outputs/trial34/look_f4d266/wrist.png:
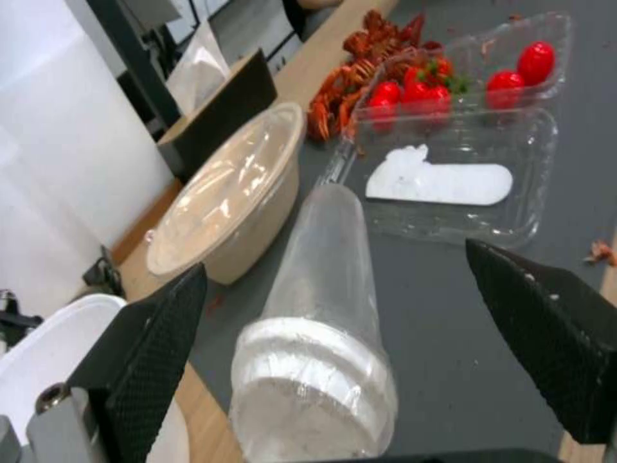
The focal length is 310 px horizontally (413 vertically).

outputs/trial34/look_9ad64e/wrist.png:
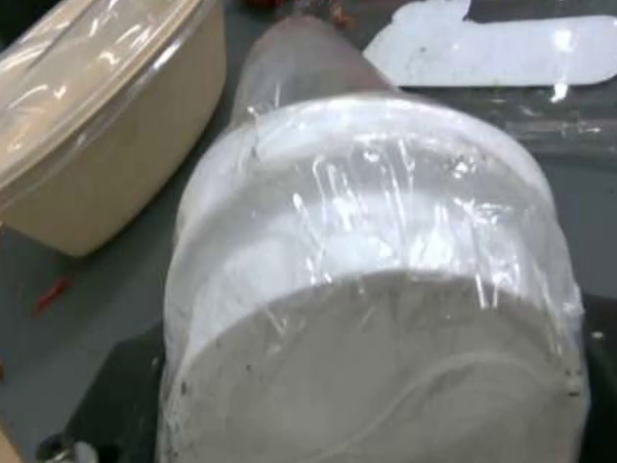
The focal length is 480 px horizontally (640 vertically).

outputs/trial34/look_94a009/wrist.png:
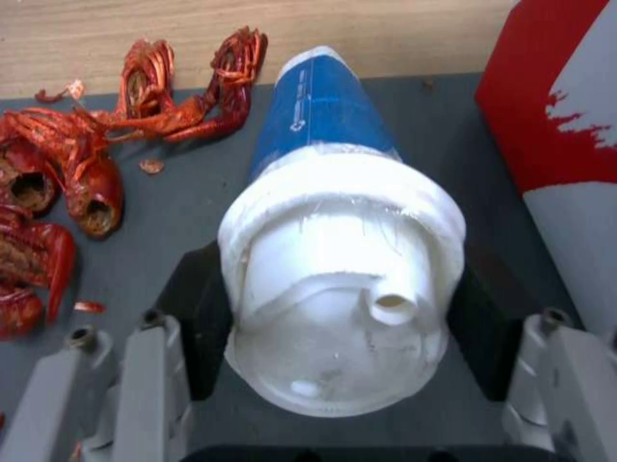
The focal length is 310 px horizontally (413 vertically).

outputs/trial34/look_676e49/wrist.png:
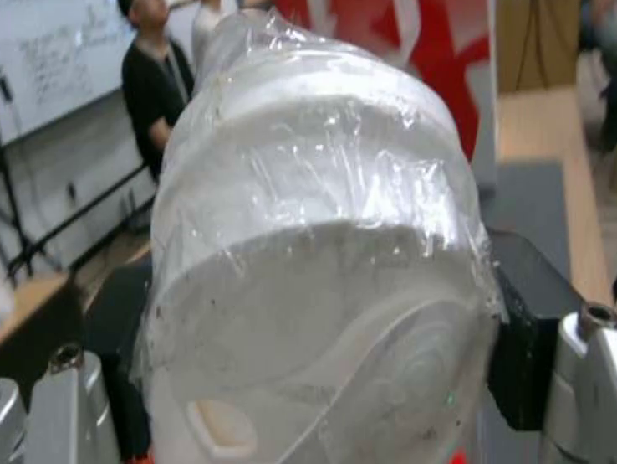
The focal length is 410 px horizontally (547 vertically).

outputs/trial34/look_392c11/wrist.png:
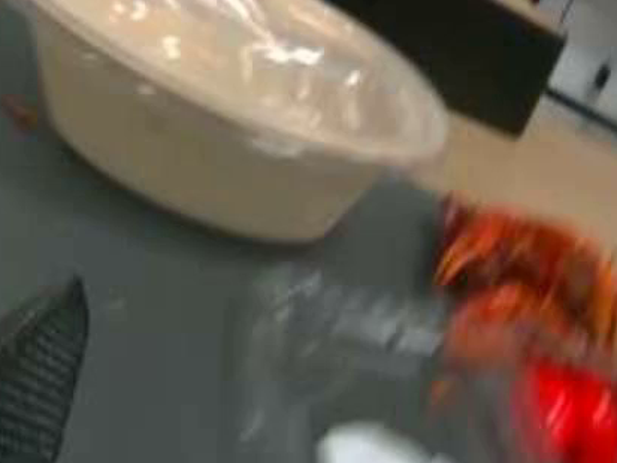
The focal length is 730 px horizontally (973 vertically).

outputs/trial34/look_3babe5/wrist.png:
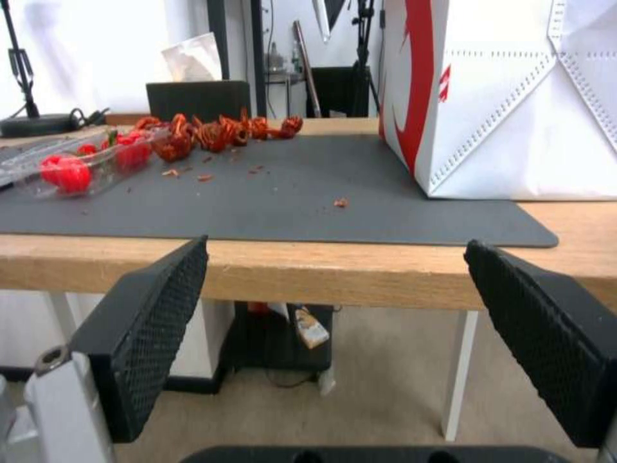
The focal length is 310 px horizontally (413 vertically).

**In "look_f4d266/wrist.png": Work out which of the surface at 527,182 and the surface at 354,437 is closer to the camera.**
The surface at 354,437.

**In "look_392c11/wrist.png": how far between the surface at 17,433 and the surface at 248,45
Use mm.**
375mm.

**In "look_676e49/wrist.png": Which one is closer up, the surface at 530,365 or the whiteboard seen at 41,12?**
The surface at 530,365.

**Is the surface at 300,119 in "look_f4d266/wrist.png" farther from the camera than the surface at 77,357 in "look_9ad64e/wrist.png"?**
Yes.

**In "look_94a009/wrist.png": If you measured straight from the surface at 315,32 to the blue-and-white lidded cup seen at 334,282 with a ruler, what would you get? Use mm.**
210mm.

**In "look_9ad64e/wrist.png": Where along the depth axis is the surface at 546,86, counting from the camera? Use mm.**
200mm.

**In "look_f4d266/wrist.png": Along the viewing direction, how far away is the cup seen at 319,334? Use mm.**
137mm.

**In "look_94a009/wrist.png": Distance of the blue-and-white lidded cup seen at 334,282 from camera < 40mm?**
No.

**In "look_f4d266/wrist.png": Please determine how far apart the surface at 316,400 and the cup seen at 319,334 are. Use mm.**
20mm.

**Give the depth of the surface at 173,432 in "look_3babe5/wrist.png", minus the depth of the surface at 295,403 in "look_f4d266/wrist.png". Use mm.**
913mm.

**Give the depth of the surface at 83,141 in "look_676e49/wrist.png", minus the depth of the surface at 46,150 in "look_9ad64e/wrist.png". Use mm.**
2422mm.

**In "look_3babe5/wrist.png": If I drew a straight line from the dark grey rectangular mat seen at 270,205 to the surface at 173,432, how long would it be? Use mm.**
1016mm.

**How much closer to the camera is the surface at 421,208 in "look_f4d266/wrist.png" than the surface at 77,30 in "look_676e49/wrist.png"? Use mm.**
2082mm.

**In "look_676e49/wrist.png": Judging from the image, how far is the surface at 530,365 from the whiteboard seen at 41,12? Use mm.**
2790mm.

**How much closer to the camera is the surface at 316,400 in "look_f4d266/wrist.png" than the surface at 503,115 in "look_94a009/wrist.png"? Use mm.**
42mm.

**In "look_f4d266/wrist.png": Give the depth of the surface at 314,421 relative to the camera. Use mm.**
136mm.

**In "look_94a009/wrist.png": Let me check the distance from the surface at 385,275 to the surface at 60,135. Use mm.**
190mm.

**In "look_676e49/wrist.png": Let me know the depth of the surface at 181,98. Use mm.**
2027mm.

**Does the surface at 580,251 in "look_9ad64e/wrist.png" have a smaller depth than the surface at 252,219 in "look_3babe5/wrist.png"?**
Yes.

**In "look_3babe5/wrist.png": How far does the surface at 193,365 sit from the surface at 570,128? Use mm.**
1204mm.

